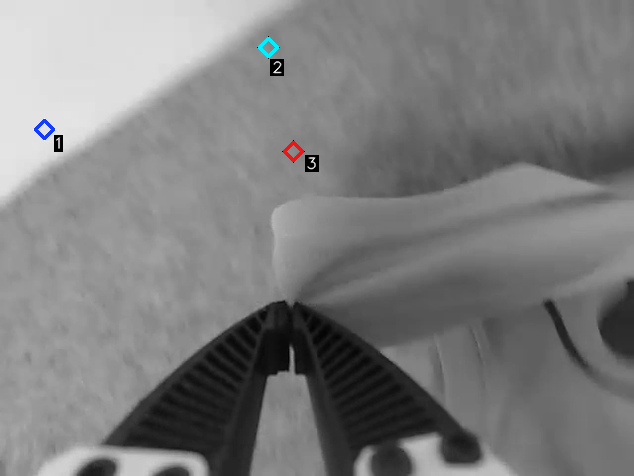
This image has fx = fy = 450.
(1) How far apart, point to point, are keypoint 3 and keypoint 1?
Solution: I'd say 18.3 cm.
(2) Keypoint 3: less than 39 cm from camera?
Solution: yes
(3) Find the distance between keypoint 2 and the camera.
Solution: The camera is 31.9 cm from keypoint 2.
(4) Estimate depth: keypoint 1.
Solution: The camera is 32.0 cm from keypoint 1.
